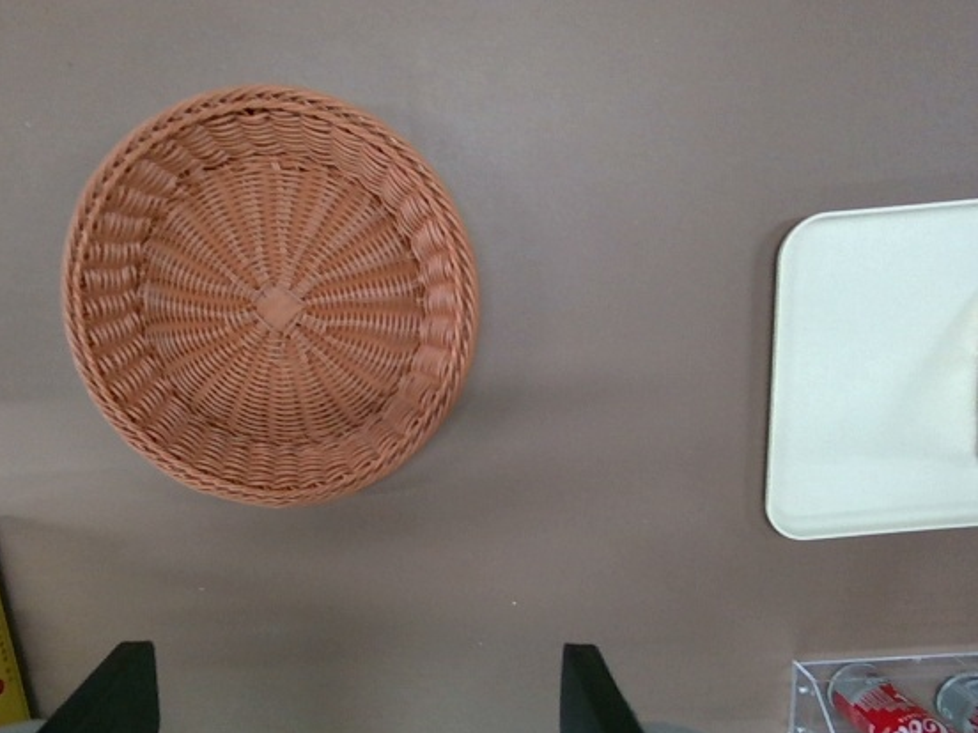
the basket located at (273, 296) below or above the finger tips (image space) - above
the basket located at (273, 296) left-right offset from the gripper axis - left by 9.4 cm
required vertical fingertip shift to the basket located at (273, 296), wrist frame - up by 9.6 cm
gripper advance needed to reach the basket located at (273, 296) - 38.4 cm
